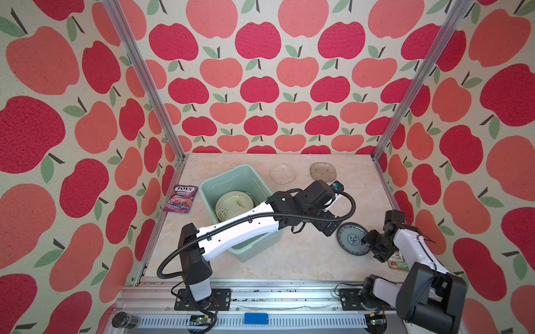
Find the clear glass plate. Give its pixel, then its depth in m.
(281, 171), 1.154 m
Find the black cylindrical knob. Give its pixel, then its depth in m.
(119, 319), 0.632 m
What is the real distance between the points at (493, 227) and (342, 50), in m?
0.808
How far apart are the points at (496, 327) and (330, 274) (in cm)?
48.4
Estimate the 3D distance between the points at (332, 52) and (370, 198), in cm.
70.8
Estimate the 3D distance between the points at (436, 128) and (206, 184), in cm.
97.3
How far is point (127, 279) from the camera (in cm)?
80.8
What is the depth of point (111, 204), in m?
0.719
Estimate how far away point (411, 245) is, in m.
0.531
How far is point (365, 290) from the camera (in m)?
0.697
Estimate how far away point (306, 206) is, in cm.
50.6
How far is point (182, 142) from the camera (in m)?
1.205
